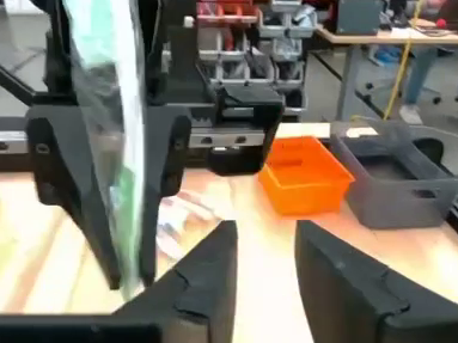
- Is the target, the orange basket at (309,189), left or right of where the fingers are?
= right
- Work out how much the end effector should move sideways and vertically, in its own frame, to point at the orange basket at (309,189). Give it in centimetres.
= 10.1 right and 15.5 down
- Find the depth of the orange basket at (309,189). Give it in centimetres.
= 52.5
